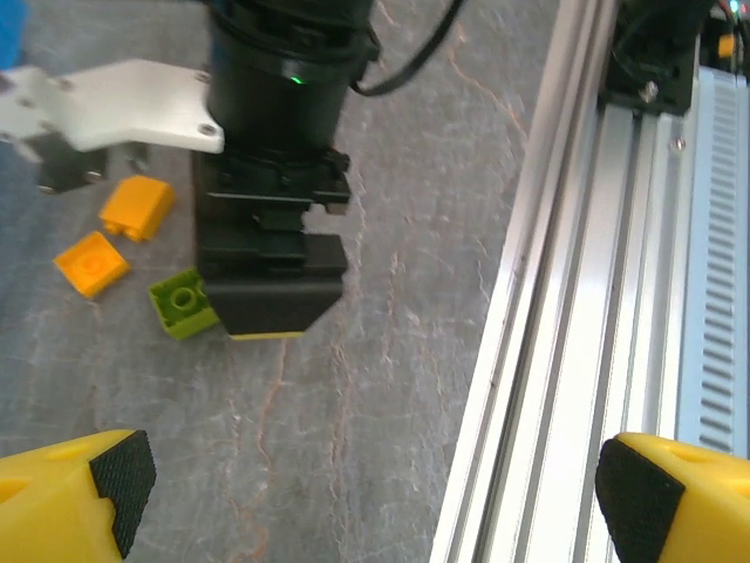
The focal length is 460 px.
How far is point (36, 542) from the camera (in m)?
0.062
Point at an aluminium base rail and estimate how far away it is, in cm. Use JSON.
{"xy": [586, 293], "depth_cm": 30.4}
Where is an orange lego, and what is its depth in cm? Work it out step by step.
Pixel: (91, 263)
Opposite edges: (70, 281), (114, 249)
Span in pixels = √((114 - 70)² + (281 - 249)²) = 54 px
Physical span ≈ 3.2 cm
Depth = focal length × physical span / span in pixels = 460 × 3.2 / 54 = 27.3 cm
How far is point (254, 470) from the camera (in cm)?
25.1
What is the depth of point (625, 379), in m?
0.280
